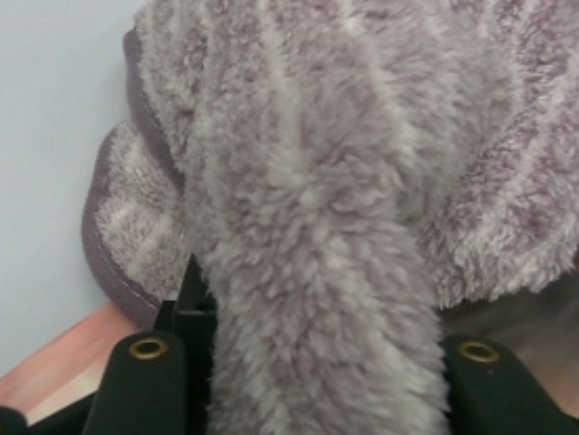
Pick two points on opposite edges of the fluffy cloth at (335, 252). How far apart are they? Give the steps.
Physical span ~ 11.2 cm
Endpoints: (89, 252), (571, 252)
Span in pixels = 571 - 89 = 482 px
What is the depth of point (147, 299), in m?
0.103
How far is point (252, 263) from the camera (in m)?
0.073
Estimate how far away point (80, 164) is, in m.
0.154
